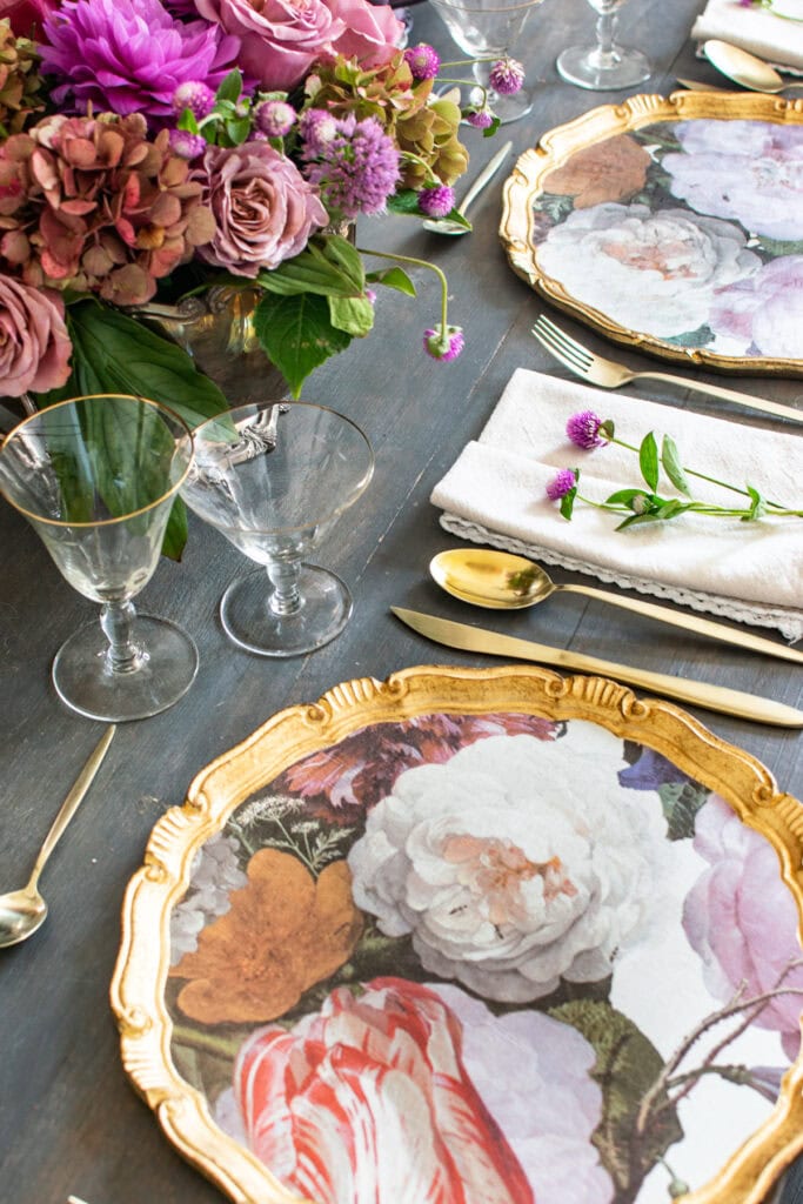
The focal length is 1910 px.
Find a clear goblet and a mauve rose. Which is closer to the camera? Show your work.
Clear goblet: at (279, 516), depth ≈ 97.7 cm
Mauve rose: at (256, 207), depth ≈ 86.5 cm
Compare the depths: 86.5 < 97.7
Answer: mauve rose
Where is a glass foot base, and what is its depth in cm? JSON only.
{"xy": [126, 688], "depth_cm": 95.6}
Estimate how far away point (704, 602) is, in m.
0.987
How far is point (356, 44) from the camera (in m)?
0.948
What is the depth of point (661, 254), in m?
1.194
